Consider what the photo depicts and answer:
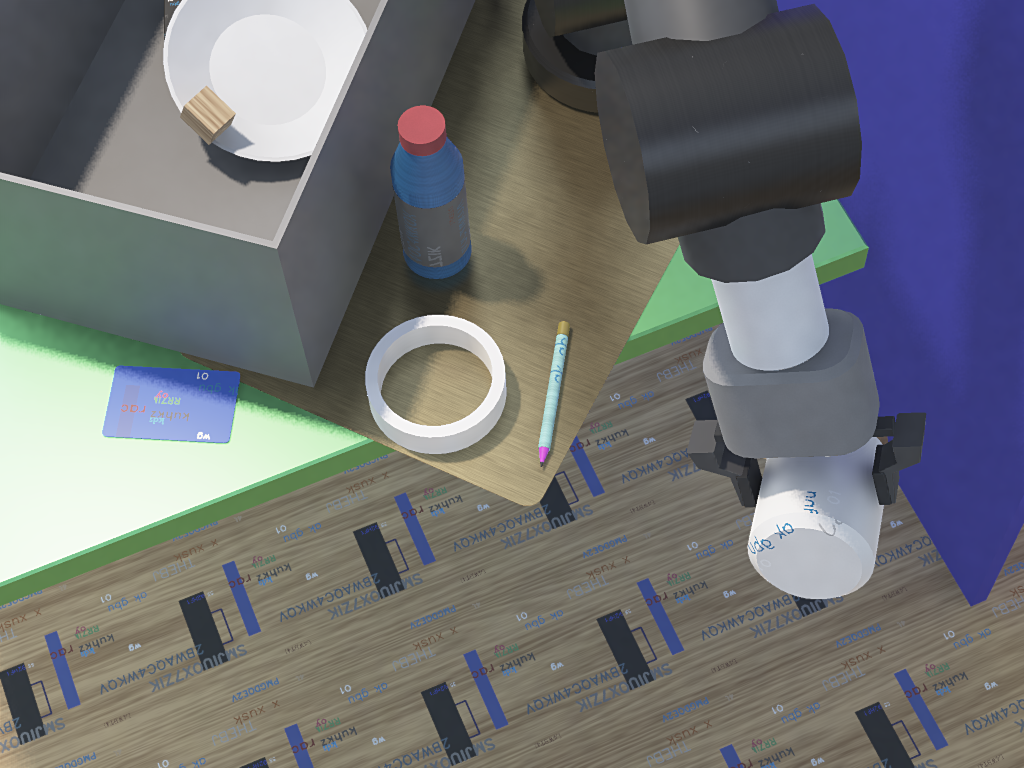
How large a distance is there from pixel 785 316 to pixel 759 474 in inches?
6.12

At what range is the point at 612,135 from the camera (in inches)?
36.43

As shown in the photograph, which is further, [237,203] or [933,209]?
[933,209]

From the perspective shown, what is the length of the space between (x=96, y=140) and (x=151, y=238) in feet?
0.803

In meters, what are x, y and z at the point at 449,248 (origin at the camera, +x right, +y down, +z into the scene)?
(-0.042, -0.092, 1.262)

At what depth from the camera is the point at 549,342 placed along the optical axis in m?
1.263

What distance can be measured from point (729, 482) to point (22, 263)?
1141 millimetres

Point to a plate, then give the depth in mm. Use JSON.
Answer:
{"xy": [264, 67], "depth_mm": 1346}

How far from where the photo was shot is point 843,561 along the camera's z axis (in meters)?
1.031

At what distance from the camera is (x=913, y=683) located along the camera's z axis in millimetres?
2065

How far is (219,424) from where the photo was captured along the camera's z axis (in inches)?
48.82

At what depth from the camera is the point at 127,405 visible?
125.0cm

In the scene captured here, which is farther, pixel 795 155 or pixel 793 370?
pixel 793 370

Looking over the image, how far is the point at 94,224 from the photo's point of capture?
1148mm

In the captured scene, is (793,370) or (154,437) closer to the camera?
(793,370)

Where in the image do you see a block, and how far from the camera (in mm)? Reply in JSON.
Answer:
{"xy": [207, 115], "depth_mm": 1291}

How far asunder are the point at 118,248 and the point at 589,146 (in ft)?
1.177

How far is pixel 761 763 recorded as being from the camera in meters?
2.027

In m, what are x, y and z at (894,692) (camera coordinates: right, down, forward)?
(0.422, 0.341, 2.060)
